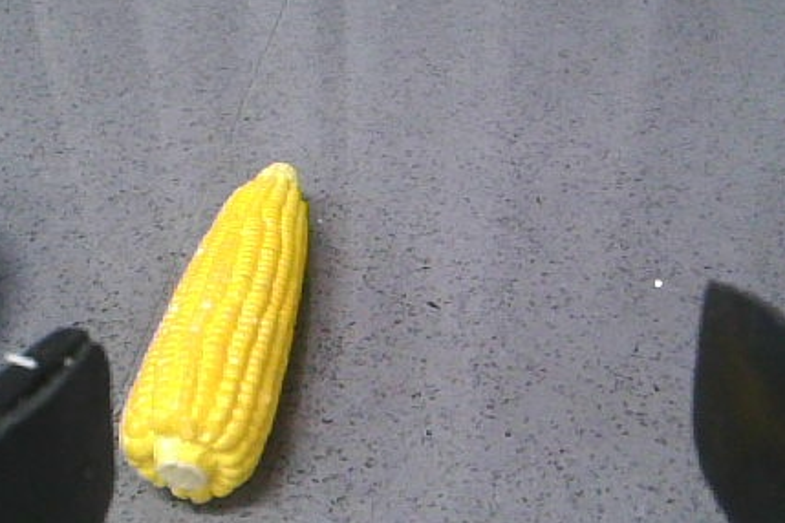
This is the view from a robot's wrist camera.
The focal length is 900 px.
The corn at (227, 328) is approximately 5.1 centimetres in width.
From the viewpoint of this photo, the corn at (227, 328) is 32.9 centimetres away.
